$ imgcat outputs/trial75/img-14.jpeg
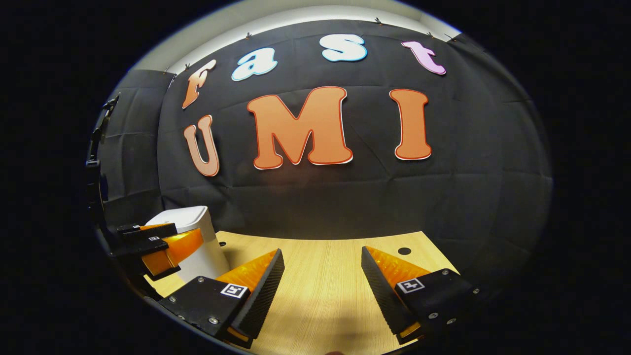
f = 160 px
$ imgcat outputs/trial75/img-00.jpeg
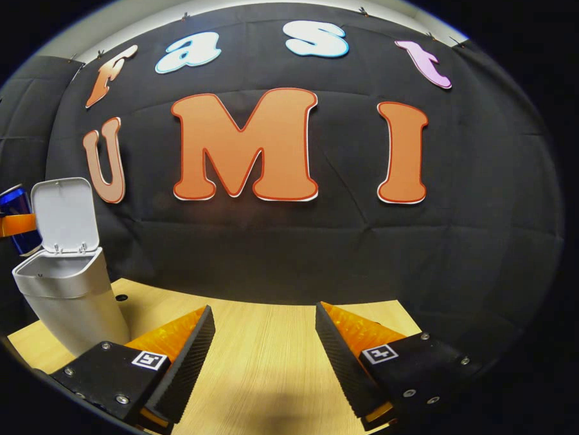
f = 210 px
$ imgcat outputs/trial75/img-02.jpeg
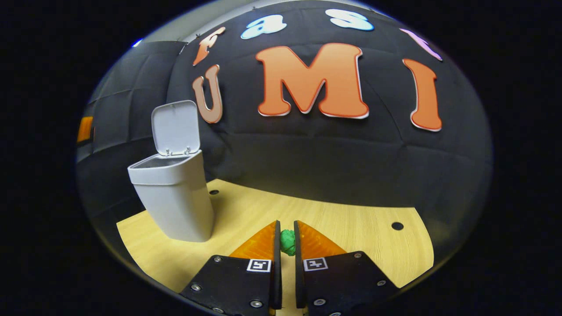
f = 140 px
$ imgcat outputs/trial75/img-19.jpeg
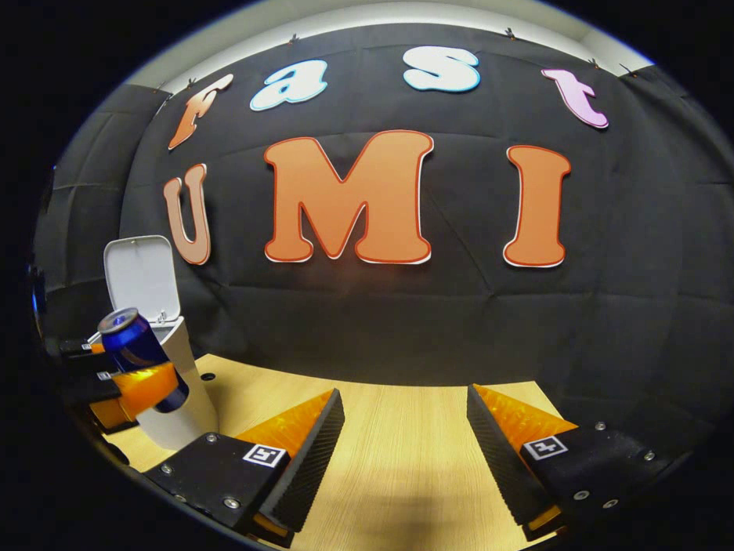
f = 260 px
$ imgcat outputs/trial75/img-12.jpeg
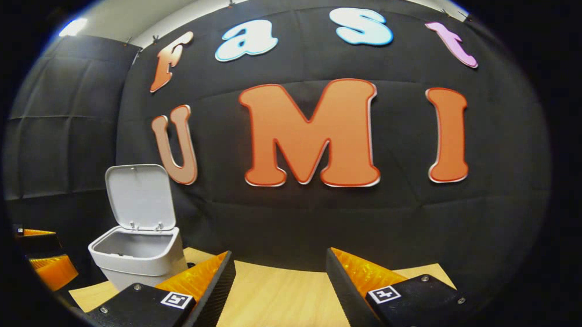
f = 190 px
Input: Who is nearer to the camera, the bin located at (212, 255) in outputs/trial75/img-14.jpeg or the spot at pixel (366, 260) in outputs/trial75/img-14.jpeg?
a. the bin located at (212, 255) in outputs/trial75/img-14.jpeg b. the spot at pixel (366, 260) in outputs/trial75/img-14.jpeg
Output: b
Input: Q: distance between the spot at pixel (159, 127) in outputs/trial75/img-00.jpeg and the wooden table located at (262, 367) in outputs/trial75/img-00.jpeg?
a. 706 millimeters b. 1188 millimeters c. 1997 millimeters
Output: a
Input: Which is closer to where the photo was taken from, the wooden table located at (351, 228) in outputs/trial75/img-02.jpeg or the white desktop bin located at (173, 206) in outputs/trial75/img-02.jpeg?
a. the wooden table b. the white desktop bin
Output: b
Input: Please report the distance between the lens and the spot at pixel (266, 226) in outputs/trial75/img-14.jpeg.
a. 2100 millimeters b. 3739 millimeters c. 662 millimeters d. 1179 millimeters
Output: c
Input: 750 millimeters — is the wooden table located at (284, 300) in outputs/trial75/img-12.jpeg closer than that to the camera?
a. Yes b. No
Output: a
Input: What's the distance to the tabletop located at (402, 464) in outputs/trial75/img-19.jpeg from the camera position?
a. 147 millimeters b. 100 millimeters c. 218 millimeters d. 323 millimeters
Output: d
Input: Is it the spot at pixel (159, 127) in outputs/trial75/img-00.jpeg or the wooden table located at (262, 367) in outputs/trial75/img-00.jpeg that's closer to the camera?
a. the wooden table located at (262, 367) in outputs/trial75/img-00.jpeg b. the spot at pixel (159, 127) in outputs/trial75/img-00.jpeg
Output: a
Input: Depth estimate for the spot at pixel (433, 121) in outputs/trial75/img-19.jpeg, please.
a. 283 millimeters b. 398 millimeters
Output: b
